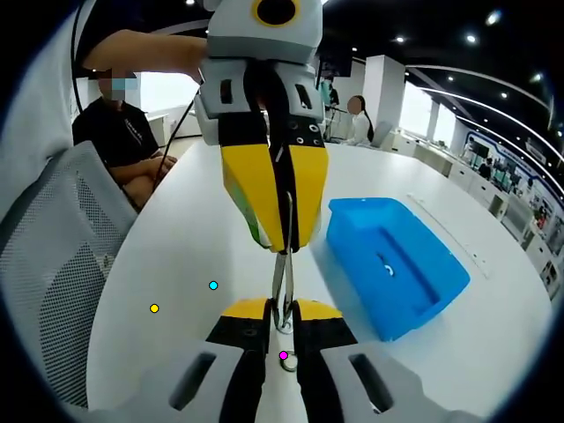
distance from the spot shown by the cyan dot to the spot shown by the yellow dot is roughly 6.7 centimetres
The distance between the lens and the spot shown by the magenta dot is 11.6 centimetres.
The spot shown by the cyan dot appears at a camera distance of 16.4 centimetres.
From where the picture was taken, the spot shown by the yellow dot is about 12.8 centimetres away.
